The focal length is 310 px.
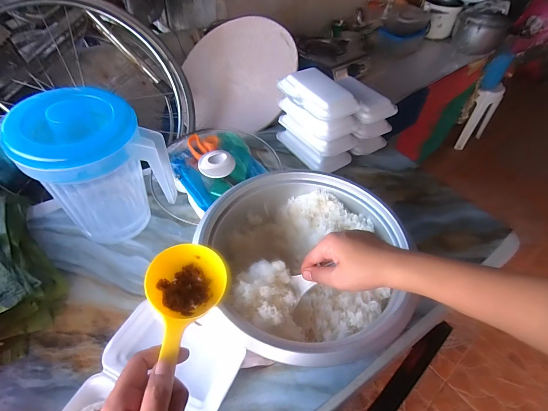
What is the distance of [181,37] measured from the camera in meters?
1.065

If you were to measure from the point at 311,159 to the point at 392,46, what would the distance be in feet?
4.045

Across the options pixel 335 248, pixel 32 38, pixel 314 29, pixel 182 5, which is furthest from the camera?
pixel 314 29

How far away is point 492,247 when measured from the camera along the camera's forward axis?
2.037ft

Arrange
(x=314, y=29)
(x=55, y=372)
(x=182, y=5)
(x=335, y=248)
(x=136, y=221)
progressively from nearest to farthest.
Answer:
(x=335, y=248), (x=55, y=372), (x=136, y=221), (x=182, y=5), (x=314, y=29)

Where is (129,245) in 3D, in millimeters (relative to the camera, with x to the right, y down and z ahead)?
(-270, 75, 579)

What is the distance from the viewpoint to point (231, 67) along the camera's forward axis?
909 millimetres

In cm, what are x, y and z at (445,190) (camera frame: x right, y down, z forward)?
(40.1, -3.6, 72.9)

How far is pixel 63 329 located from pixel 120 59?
32.89 inches

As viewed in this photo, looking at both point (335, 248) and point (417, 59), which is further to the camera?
point (417, 59)

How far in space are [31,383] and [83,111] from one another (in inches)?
14.99

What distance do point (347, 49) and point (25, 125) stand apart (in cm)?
138.6

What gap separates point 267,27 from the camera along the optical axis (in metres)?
0.878

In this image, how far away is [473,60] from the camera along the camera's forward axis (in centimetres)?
169.8

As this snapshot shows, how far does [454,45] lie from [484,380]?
164.4cm

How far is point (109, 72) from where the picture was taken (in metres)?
0.970

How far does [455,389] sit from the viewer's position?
4.100ft

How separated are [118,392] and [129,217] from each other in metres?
0.373

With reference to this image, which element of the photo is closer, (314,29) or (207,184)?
(207,184)

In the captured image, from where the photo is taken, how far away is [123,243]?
580 mm

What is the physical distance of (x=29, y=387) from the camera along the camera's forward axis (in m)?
0.408

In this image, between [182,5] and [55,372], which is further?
[182,5]

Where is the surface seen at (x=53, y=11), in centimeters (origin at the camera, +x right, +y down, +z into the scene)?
(-57.0, -50.3, 79.7)
